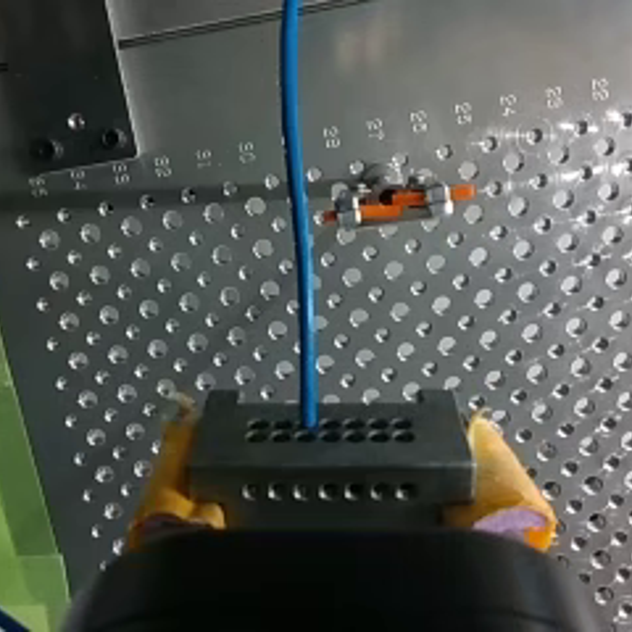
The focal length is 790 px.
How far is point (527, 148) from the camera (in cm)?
35.9
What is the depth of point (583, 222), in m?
0.366
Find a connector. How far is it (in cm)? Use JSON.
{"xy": [330, 456], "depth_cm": 11.6}
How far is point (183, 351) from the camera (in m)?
0.388
